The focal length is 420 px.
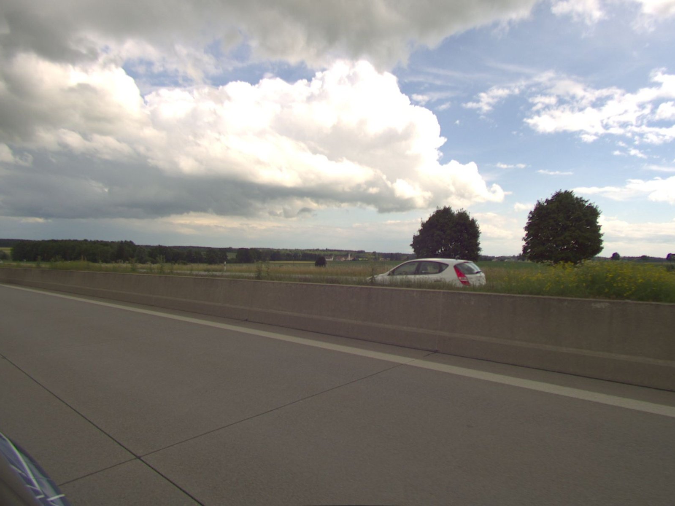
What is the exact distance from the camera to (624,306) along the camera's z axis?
4774mm

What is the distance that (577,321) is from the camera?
5103 millimetres

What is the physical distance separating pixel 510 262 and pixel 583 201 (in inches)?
1110

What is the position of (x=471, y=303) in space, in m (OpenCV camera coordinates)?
(1.97, 0.72, 6.09)

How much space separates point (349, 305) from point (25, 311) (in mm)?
10350

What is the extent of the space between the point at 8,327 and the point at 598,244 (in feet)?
119

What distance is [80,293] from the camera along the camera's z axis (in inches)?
697

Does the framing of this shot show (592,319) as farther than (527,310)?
No

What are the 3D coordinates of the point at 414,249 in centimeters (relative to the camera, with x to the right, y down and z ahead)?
(779, -30, 4216)

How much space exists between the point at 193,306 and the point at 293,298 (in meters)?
4.02

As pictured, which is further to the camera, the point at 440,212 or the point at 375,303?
the point at 440,212

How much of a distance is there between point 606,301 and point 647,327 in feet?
1.59

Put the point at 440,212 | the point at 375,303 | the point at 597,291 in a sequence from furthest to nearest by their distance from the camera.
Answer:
1. the point at 440,212
2. the point at 375,303
3. the point at 597,291

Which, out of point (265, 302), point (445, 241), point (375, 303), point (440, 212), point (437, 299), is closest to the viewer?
point (437, 299)

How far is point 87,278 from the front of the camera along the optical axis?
1746 cm

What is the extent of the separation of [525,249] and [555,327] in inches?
1301

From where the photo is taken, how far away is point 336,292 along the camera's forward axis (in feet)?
25.9

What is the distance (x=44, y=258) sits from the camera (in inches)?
1040

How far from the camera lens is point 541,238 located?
115 ft

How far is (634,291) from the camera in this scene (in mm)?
5005

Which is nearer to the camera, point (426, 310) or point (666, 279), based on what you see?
point (666, 279)

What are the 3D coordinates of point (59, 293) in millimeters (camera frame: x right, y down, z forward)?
(-12344, 1745, 19321)

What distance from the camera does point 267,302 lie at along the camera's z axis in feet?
30.4
